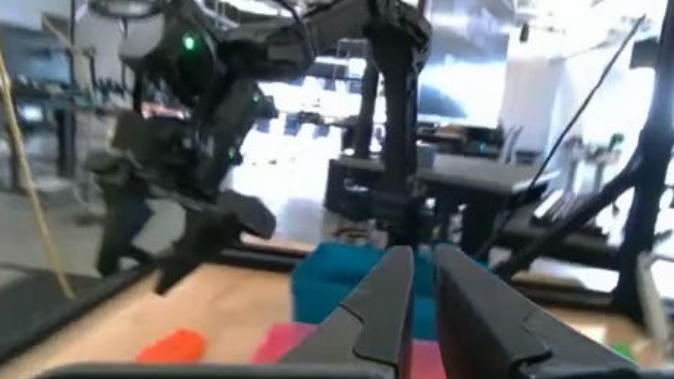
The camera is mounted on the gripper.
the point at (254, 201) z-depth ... 401 mm.
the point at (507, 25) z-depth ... 1530 mm.
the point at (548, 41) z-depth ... 4222 mm.
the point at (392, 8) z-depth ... 599 mm.
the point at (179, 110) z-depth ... 416 mm.
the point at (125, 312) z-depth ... 590 mm.
